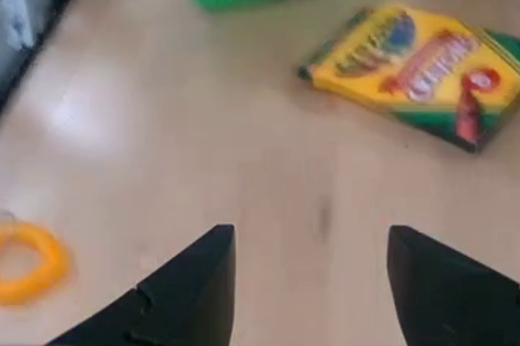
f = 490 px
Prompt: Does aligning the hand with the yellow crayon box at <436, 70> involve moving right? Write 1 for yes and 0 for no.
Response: 1

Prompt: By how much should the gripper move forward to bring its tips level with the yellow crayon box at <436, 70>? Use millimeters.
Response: 147

